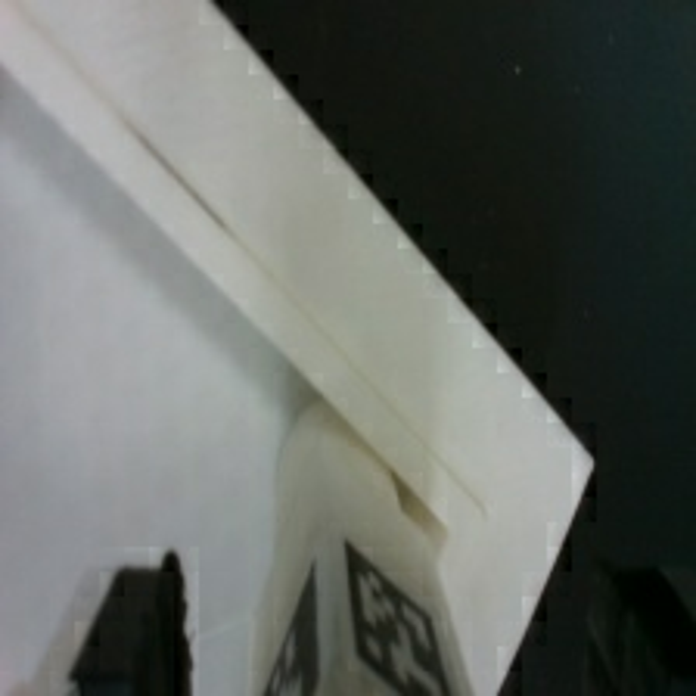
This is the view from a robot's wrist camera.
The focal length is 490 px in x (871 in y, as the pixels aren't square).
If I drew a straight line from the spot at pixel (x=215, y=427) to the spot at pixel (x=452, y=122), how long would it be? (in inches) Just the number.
3.1
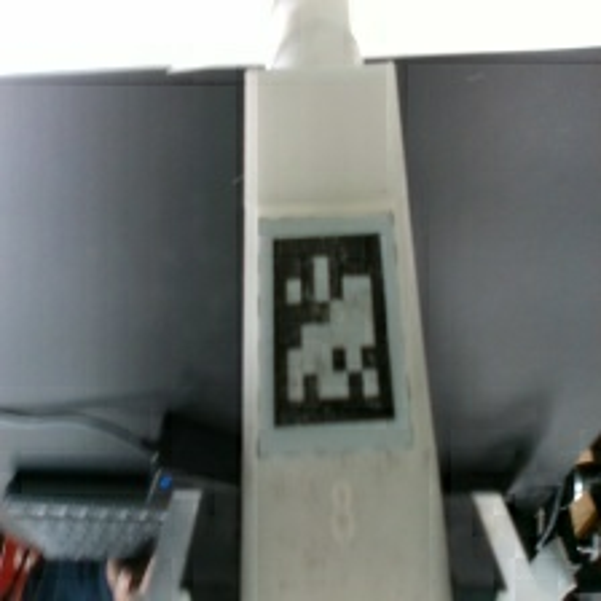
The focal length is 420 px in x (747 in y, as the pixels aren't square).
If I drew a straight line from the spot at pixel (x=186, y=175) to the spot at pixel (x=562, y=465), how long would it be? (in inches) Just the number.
17.2
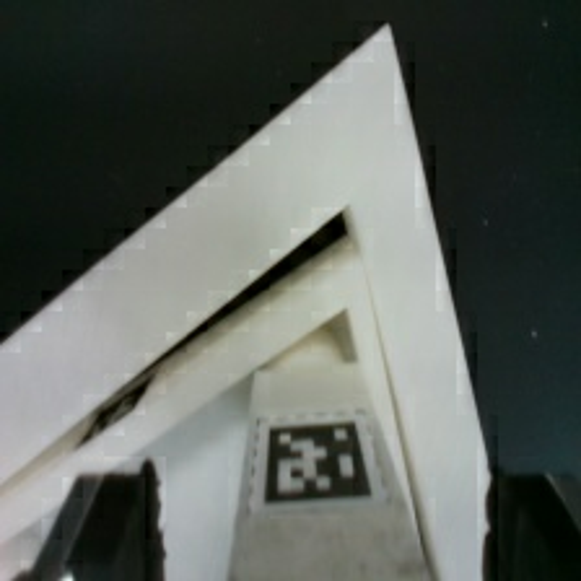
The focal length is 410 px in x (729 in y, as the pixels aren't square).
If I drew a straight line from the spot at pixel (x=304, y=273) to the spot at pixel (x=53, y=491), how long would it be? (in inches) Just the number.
3.2
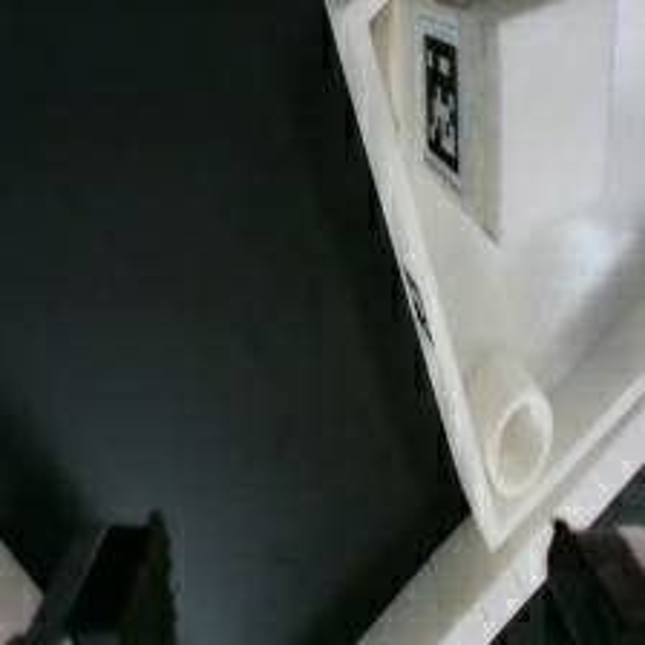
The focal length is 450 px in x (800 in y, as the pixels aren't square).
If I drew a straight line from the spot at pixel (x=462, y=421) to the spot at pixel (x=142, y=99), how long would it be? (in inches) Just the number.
6.1
